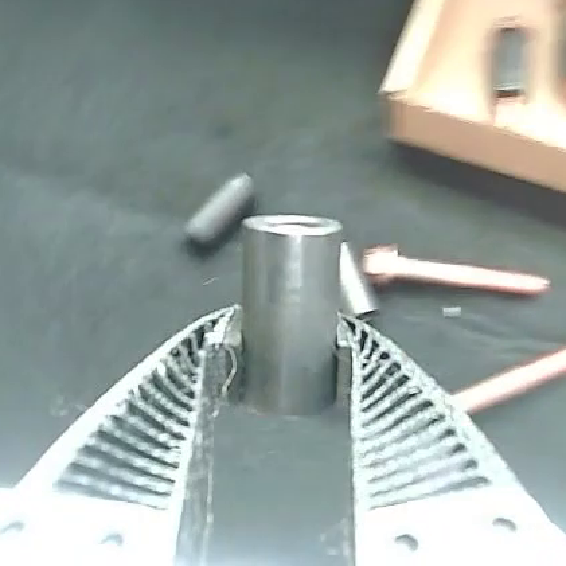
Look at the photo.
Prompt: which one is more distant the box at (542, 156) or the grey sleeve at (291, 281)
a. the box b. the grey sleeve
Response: a.

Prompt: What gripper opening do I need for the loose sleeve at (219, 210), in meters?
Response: 0.020 meters

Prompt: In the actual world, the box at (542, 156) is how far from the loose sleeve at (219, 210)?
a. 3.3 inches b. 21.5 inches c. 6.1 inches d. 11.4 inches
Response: c.

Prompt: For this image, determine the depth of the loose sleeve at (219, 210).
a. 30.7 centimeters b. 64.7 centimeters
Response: a.

